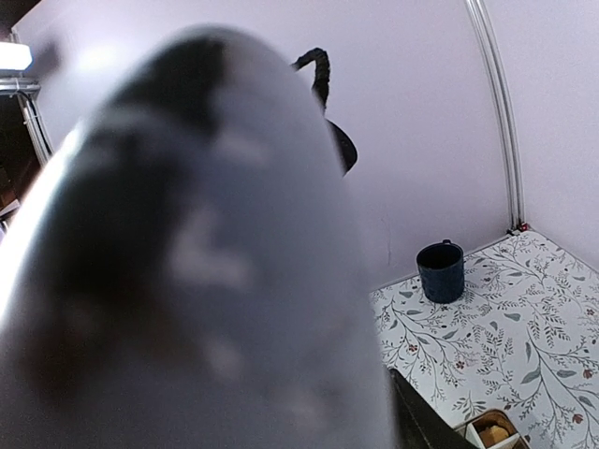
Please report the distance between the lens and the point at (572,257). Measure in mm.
I'd estimate 480 millimetres.
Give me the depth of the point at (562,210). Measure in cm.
50.9 centimetres, roughly.
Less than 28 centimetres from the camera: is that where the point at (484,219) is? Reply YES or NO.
NO.
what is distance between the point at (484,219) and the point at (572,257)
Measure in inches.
I'd say 9.7 inches.
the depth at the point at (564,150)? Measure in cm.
Looks like 45.4 centimetres.
